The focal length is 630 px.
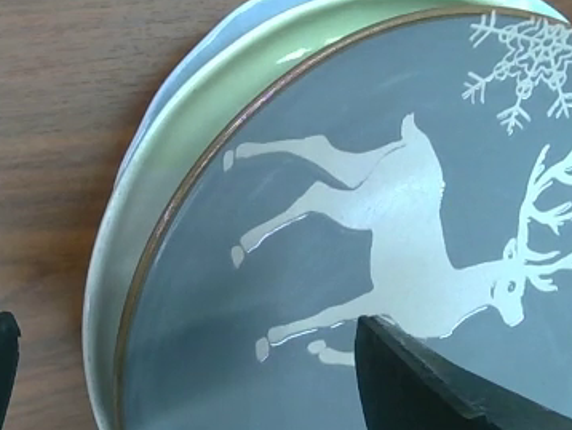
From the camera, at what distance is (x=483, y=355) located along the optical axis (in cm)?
22.0

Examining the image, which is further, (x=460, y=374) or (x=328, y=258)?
(x=328, y=258)

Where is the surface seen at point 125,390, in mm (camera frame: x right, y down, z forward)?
(-43, 48, 164)

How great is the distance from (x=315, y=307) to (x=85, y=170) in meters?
0.10

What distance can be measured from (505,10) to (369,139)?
54 mm

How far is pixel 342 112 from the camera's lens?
18.1cm

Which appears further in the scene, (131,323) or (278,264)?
(278,264)

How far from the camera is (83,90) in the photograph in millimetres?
224

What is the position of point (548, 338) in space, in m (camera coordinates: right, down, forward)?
(0.091, 0.043, 0.227)

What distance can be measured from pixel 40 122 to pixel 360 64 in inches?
4.64

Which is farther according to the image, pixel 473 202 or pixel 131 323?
pixel 473 202

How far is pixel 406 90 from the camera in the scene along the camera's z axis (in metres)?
0.19

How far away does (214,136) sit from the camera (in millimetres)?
168

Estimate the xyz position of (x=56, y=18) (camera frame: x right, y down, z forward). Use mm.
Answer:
(-83, -71, 217)

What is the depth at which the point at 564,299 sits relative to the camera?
8.92 inches

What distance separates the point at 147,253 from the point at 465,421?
98 millimetres

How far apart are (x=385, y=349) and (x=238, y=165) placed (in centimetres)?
6.8

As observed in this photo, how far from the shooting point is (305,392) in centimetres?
19.6

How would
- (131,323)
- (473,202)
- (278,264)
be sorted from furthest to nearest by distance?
(473,202) → (278,264) → (131,323)

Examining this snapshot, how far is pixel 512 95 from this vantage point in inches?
7.85

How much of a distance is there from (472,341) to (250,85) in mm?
116

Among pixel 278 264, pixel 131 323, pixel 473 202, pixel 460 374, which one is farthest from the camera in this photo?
pixel 473 202

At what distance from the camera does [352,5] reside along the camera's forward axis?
183 millimetres
